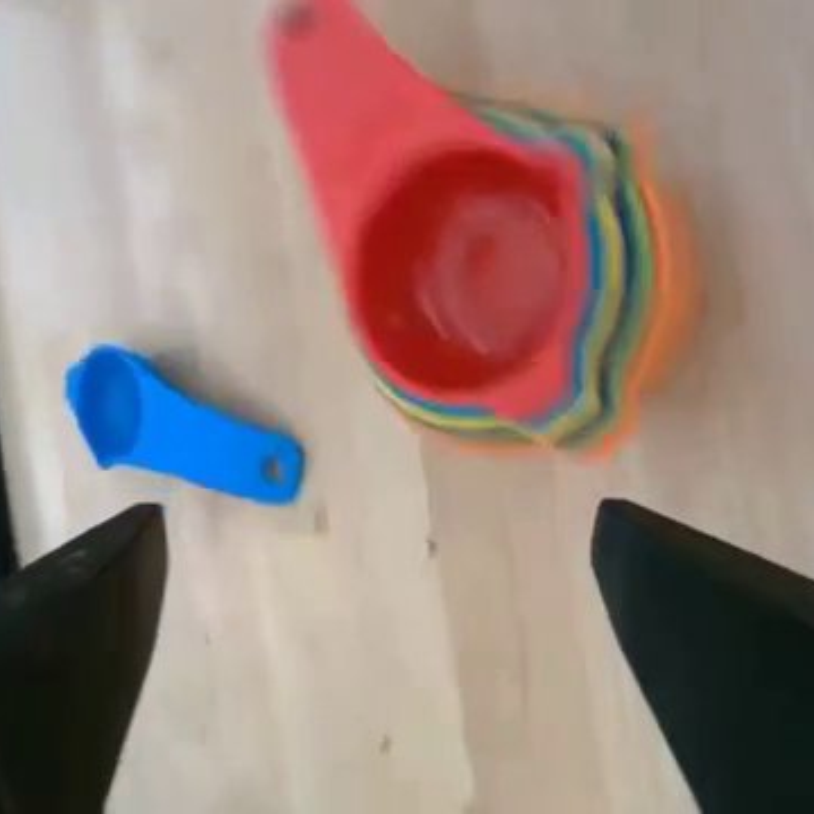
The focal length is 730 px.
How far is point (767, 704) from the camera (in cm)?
7.2
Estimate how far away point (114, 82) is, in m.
0.33
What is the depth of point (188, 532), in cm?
33.7
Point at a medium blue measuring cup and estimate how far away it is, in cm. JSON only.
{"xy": [150, 430], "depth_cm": 31.2}
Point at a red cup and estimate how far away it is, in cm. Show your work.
Location: (453, 206)
Endpoints: (408, 63), (521, 419)
Size in pixels = √((521 − 408)² + (419 − 63)²) = 374 px
Physical size ≈ 8.3 cm
Distance = focal length × physical size ÷ size in pixels = 730 × 8.3 ÷ 374 = 16.2 cm
